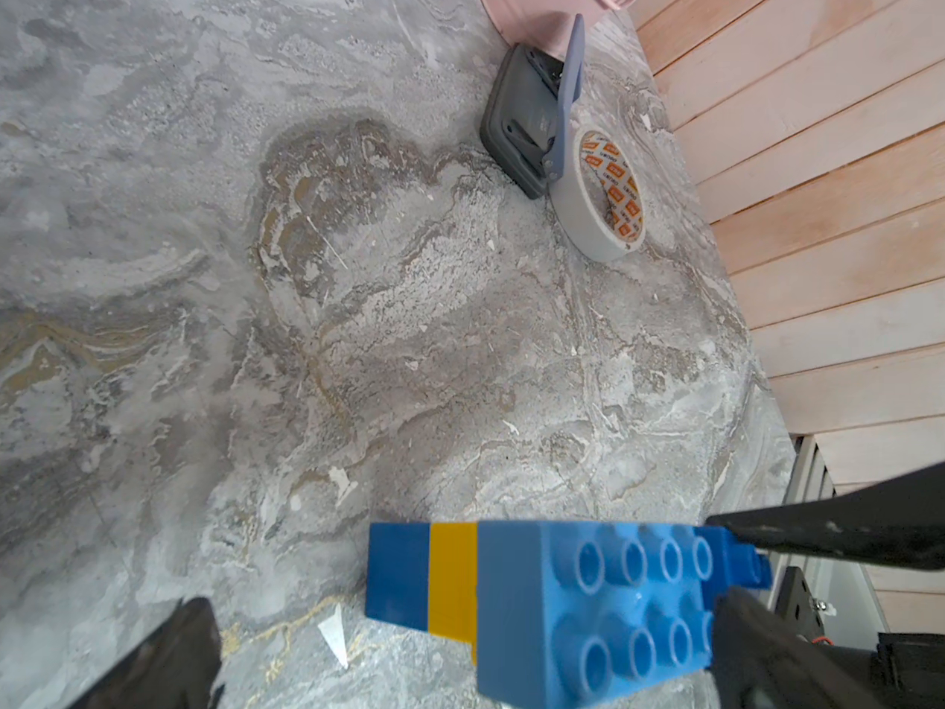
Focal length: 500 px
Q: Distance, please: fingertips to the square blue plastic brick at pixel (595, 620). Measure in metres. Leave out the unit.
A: 0.03
